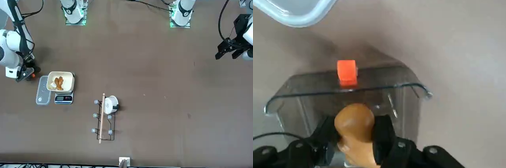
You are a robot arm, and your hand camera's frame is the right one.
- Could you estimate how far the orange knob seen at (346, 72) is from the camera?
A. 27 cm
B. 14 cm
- B
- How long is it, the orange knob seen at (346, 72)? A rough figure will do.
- 2 cm
